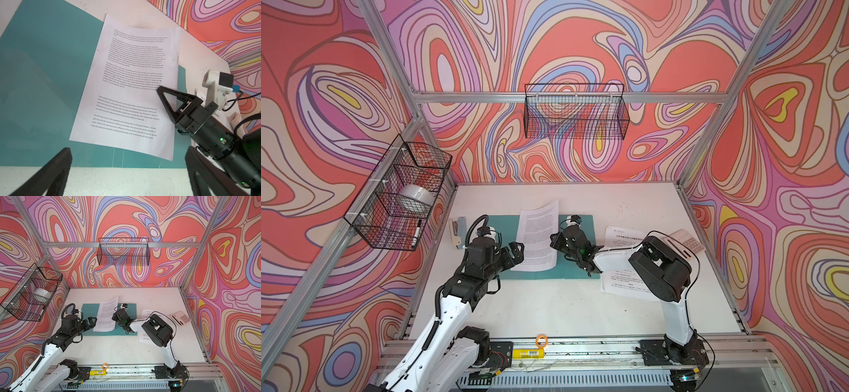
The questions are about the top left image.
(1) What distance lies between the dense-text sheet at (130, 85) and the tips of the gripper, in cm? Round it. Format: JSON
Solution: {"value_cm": 22}
